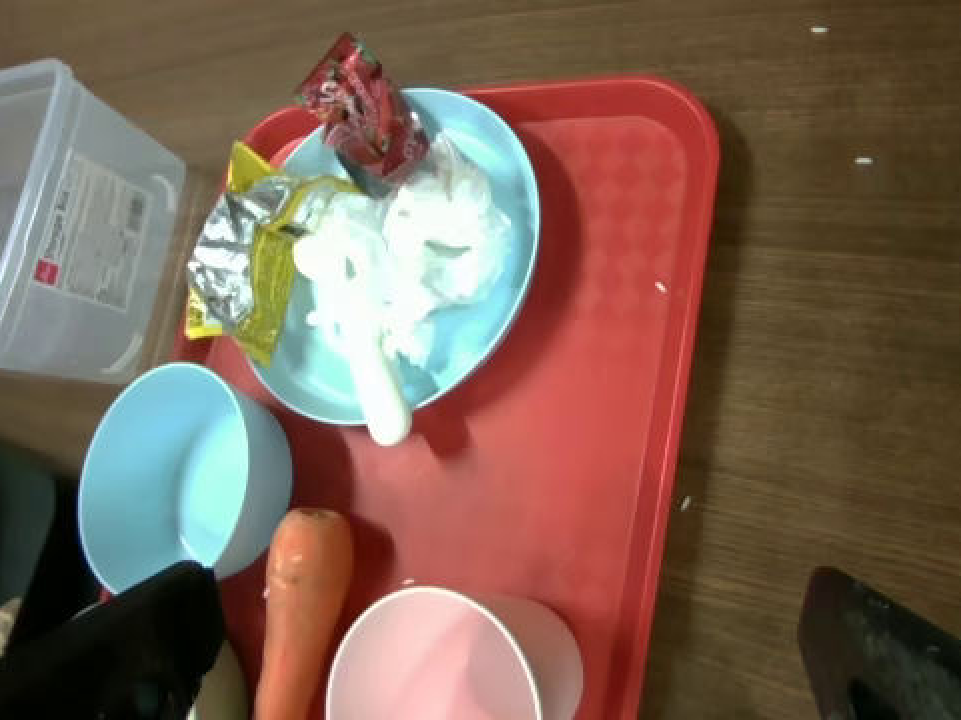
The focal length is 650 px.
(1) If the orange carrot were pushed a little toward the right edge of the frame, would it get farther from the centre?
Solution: no
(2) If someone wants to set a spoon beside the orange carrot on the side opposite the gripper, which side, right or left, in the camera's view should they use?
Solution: left
